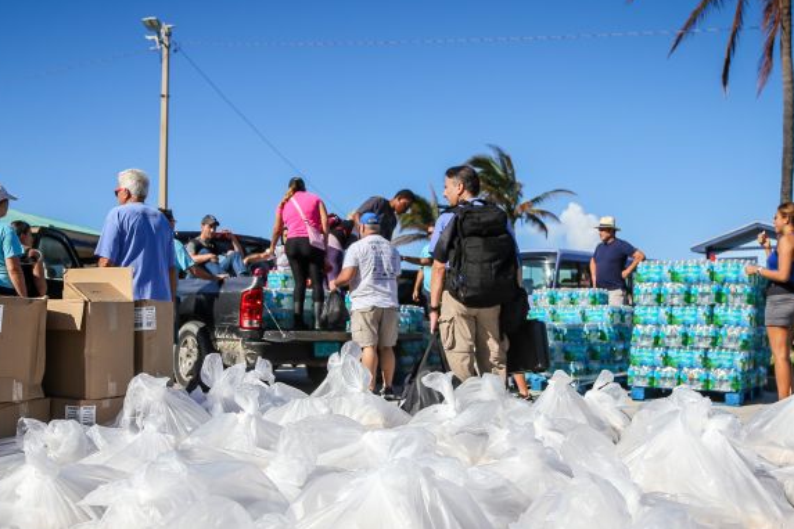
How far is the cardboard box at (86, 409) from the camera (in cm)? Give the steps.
Edges: (50, 411), (121, 409)
Real span ≈ 34.2 cm
Span in the image = √((121 - 50)² + (411 - 409)²) = 71 px
Focal length ≈ 820 px
Distance from the camera = focal length · real span / span in the image = 820 · 34.2 / 71 = 395.0 cm
